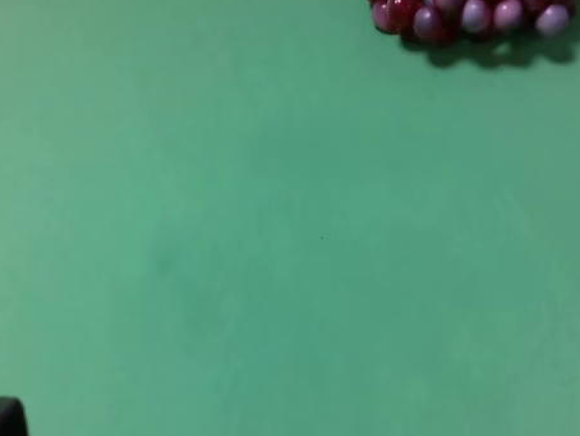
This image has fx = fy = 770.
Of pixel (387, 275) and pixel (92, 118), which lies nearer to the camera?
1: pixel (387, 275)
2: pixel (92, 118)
1: pixel (387, 275)
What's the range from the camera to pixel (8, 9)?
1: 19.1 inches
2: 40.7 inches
1: 19.1 inches
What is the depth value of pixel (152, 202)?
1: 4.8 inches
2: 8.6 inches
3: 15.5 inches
3: 15.5 inches
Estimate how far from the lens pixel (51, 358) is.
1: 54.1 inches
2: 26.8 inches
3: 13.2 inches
3: 13.2 inches
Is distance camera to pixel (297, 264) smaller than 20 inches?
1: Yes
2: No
1: Yes
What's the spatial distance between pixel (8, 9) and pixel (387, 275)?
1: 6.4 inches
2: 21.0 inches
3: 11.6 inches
3: 11.6 inches
